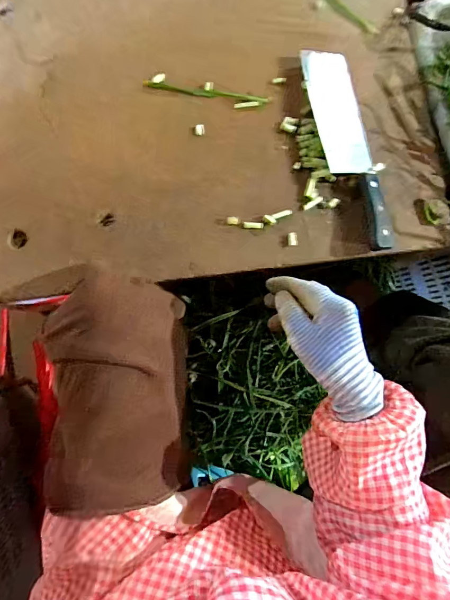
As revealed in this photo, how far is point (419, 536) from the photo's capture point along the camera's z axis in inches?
11.32

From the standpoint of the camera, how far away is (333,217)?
460 mm

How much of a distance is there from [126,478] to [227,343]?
0.370 m

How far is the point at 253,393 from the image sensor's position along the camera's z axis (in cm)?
67.0

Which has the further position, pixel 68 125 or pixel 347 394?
pixel 68 125

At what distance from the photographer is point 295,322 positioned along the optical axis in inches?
13.39

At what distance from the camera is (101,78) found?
0.438 meters

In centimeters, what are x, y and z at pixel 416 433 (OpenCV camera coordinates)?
(16.6, 11.6, 31.3)

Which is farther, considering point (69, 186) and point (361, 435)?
point (69, 186)

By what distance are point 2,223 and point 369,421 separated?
0.431m

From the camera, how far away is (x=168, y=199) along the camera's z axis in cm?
43.0

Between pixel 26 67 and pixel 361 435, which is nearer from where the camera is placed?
pixel 361 435

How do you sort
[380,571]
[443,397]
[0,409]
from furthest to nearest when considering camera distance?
1. [0,409]
2. [443,397]
3. [380,571]

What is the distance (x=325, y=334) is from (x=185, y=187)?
242mm

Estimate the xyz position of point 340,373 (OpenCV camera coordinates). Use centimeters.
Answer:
(10.4, 6.6, 32.4)

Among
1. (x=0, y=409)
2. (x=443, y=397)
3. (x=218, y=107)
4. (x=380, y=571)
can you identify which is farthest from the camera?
(x=0, y=409)

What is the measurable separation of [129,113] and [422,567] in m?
0.533

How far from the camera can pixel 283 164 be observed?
1.495 ft

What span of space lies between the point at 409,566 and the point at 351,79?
0.543m

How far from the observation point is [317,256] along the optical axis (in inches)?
17.75

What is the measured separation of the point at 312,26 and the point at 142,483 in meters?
0.593

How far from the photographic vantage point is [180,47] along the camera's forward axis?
0.456m

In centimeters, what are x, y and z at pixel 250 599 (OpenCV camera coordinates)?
(1.4, 16.6, 19.9)
